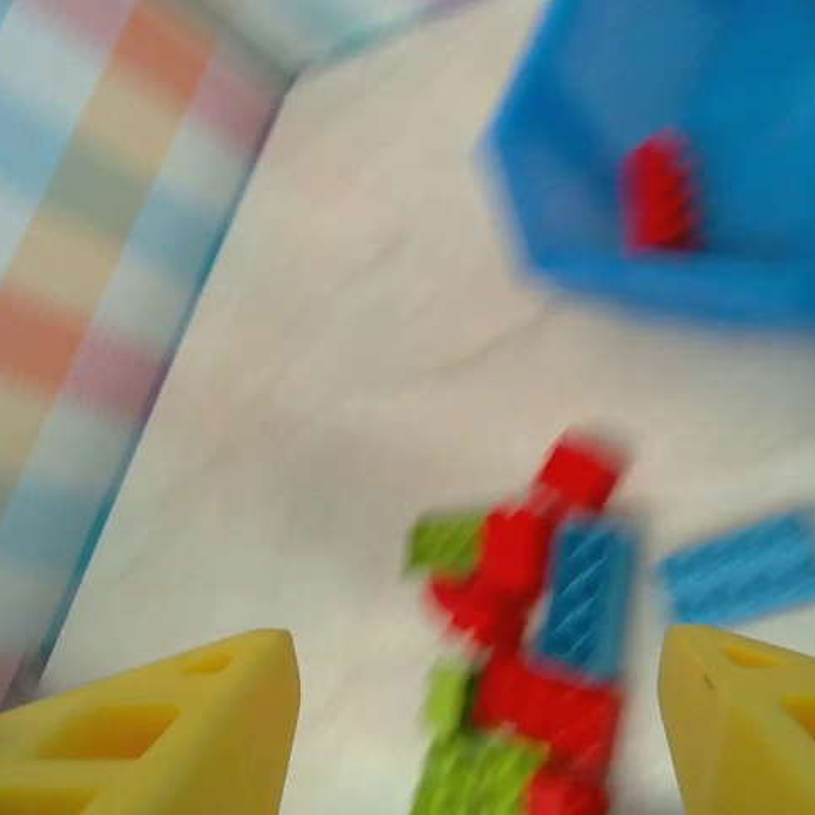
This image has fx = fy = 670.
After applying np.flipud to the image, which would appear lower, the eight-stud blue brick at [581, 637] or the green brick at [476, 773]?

the eight-stud blue brick

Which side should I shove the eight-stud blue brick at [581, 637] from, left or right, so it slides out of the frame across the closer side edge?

left

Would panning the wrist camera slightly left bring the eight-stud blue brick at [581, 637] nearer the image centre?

no

